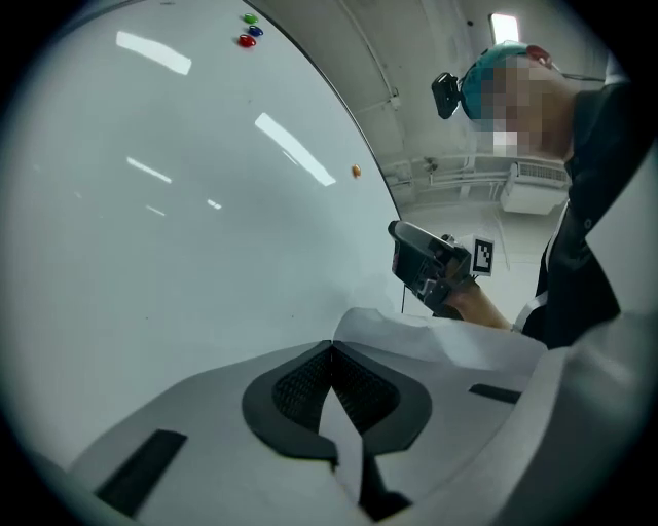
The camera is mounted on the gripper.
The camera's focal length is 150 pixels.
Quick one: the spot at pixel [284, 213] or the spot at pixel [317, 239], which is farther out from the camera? spot at pixel [317, 239]
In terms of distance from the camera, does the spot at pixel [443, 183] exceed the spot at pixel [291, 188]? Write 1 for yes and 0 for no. 1
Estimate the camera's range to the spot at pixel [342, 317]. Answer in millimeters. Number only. 287
